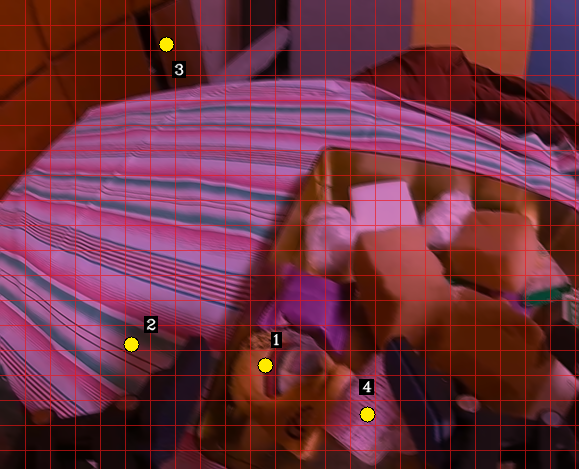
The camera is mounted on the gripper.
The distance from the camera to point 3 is 93.4 centimetres.
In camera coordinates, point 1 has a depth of 16.2 centimetres.
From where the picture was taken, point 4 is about 14.9 centimetres away.
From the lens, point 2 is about 23.0 centimetres away.
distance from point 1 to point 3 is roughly 118.3 centimetres
